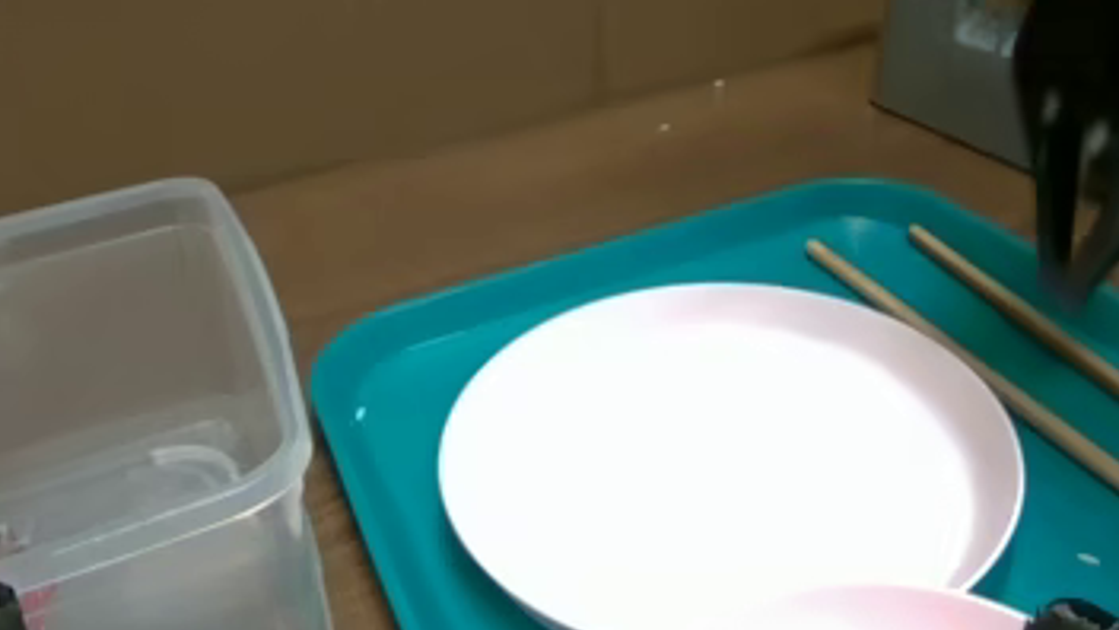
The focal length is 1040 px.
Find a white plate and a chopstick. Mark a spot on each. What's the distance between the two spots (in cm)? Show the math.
White plate: pixel (729, 447), depth ≈ 36.0 cm
Chopstick: pixel (1047, 421), depth ≈ 35.2 cm
Offset across the image ≈ 10.8 cm
Depth offset = 36.0 − 35.2 = 0.8 cm
Distance = √(offset across the image² + depth offset²) = √(10.8² + 0.8²) = 10.8 cm
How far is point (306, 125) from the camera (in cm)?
60.6
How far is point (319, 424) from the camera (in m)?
0.398
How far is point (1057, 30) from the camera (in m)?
0.286
